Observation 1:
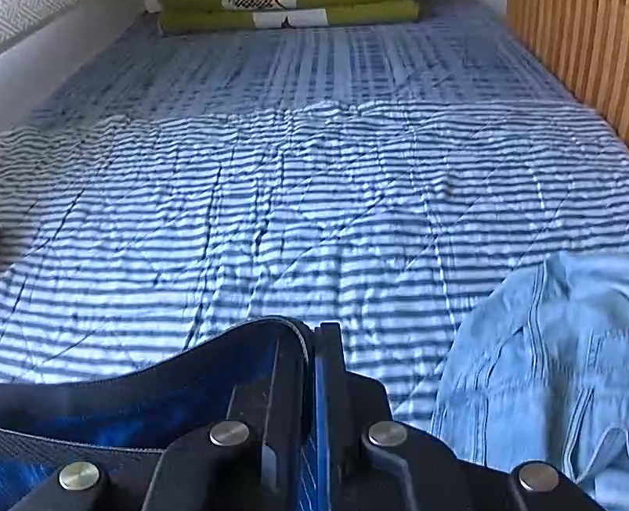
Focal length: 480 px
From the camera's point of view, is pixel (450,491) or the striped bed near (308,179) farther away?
the striped bed near (308,179)
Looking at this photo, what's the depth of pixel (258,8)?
54.4 inches
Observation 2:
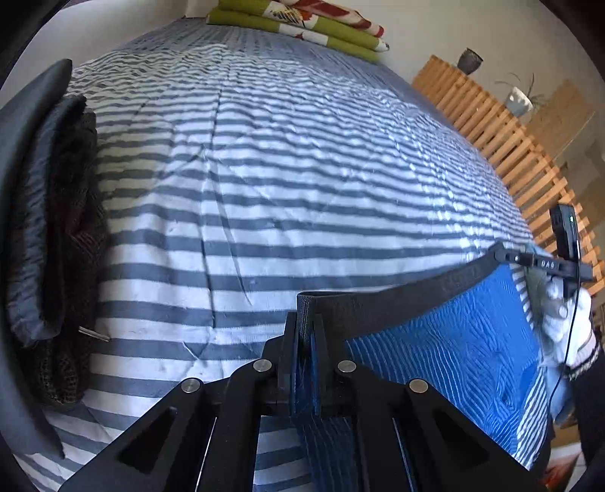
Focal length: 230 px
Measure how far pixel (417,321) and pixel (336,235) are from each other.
3.6 inches
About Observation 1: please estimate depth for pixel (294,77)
43.0 inches
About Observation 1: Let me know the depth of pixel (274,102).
38.8 inches
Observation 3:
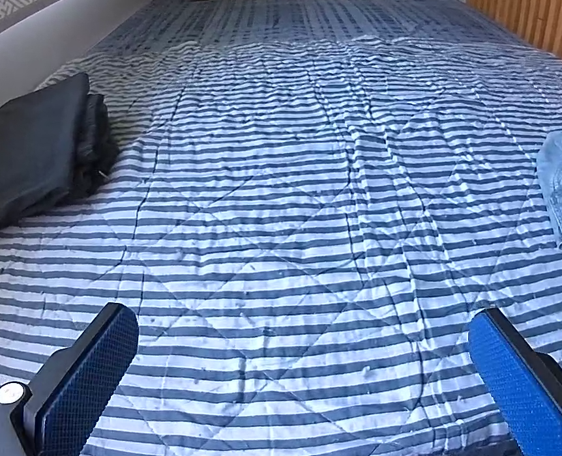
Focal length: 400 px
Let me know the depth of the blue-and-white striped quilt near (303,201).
18.8 inches
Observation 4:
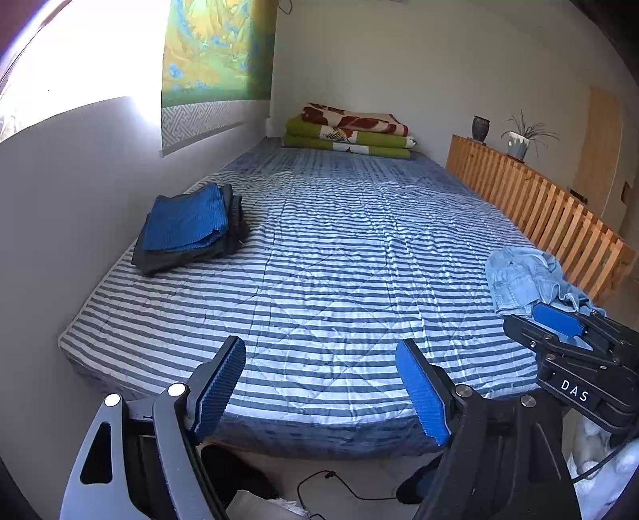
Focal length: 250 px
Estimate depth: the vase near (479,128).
45.0 inches
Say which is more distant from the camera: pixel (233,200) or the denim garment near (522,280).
pixel (233,200)
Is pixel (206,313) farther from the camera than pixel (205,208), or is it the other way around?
pixel (205,208)
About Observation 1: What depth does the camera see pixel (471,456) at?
14.3 inches
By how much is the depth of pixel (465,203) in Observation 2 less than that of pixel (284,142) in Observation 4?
47.0 inches
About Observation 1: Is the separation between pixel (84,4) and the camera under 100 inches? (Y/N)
Y
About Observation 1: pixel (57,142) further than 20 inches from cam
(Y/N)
Y
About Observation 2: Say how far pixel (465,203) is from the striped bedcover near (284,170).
12.3 inches
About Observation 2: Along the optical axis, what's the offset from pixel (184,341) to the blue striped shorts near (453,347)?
1.8 inches
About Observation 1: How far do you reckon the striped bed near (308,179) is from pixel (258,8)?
37.3 inches
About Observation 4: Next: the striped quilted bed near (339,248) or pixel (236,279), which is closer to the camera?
pixel (236,279)
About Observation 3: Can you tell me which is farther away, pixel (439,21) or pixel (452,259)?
pixel (439,21)
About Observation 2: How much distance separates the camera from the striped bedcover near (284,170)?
7.7 inches
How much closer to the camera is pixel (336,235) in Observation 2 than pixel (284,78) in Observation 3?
22.0 inches
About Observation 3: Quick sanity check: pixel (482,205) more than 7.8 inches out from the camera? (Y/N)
Y
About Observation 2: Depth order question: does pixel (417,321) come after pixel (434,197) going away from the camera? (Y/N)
N
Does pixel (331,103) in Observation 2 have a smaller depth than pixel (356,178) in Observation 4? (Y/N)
Y
